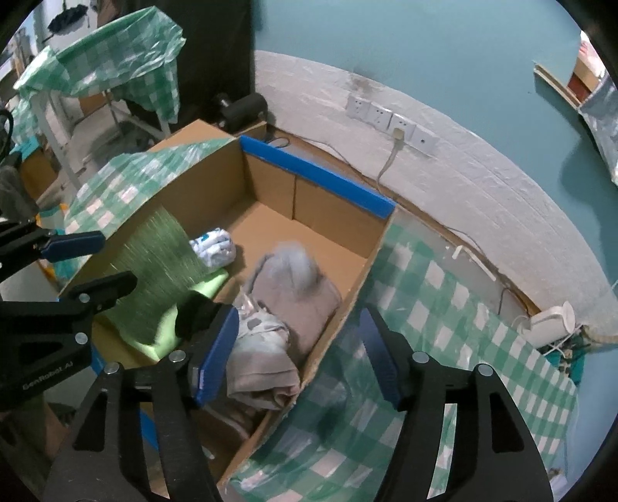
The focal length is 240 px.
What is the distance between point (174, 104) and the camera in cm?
51.0

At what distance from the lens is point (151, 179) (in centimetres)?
38.5

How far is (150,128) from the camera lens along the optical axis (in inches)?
28.26

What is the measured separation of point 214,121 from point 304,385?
1.059 meters

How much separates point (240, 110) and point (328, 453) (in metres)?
1.067

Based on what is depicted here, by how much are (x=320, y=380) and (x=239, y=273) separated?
0.548ft

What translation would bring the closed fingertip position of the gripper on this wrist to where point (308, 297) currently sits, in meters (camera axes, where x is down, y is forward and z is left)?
(0.016, 0.133, -0.010)

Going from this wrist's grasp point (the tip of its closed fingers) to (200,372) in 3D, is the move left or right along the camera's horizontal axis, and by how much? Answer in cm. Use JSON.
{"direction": "left", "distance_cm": 3.4}

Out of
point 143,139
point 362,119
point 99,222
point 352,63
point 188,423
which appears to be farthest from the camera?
point 143,139

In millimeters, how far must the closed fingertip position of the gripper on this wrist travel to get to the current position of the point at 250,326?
76

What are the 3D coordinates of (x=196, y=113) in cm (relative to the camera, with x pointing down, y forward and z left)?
(-56.7, 81.0, 42.7)

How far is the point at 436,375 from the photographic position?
0.201 ft

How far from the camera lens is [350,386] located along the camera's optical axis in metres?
0.224

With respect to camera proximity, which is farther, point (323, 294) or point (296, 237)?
point (296, 237)

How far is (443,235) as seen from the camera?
804mm

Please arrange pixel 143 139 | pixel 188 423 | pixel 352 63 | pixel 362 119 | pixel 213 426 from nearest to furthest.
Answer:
pixel 188 423 → pixel 213 426 → pixel 352 63 → pixel 362 119 → pixel 143 139

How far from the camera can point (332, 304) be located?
26.8 centimetres

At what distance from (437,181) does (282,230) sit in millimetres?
653

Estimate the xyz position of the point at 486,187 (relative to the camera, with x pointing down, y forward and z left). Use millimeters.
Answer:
(-200, 573, -604)

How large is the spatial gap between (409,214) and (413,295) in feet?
2.207

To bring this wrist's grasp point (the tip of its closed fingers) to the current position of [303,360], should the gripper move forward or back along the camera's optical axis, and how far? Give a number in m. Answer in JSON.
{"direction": "forward", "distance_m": 0.088}

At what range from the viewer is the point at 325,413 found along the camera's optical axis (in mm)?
209

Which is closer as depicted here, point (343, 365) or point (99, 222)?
point (343, 365)

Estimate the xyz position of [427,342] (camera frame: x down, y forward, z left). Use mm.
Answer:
(117, 255, -163)

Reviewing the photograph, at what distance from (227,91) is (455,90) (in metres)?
0.884

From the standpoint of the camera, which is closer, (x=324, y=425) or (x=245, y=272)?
(x=324, y=425)

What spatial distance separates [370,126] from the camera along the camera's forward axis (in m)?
0.740
